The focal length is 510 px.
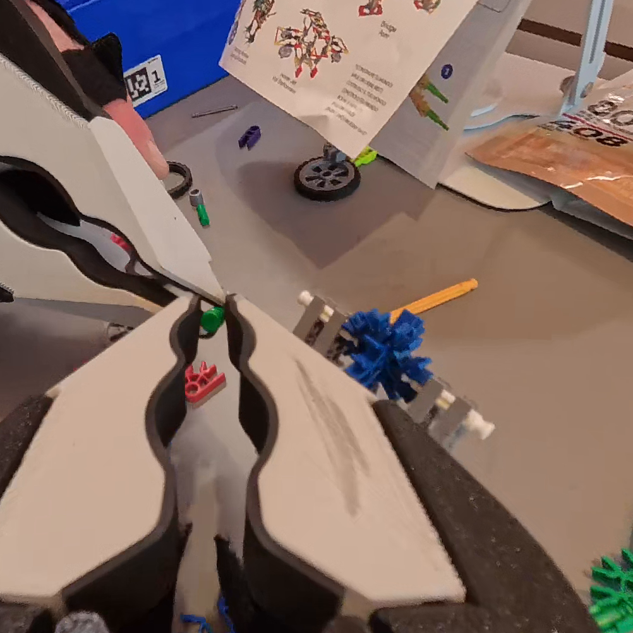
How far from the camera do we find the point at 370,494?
7.8 cm

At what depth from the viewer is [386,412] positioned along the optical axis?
96 millimetres

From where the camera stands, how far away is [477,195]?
360 millimetres

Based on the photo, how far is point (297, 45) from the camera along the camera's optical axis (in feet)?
0.946

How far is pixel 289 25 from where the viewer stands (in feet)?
0.963

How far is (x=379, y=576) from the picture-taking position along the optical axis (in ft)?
0.216

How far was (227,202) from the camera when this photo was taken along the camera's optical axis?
37.1 centimetres

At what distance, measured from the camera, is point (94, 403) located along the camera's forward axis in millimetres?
86

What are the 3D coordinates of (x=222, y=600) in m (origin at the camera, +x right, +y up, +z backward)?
(-0.040, -0.117, -0.197)

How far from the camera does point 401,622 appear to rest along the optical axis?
6.1 cm
